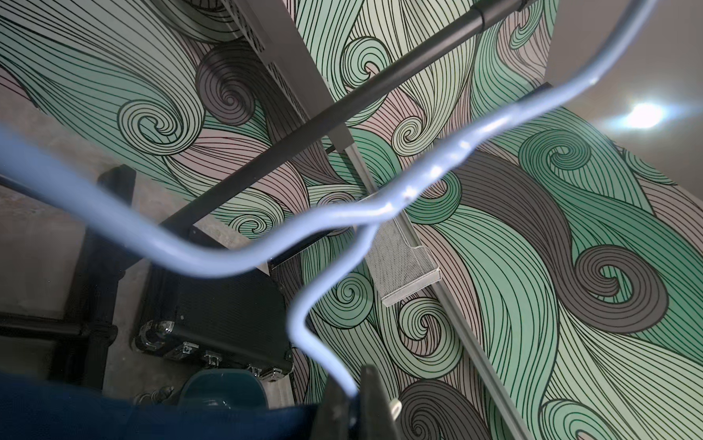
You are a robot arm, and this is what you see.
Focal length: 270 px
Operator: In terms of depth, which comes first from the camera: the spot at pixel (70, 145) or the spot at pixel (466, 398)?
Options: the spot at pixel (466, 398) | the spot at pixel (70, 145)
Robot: the spot at pixel (70, 145)
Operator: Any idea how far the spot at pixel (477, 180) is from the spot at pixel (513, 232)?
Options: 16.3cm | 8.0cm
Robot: 16.3cm
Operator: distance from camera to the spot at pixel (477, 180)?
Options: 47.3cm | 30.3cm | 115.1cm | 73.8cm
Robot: 73.8cm
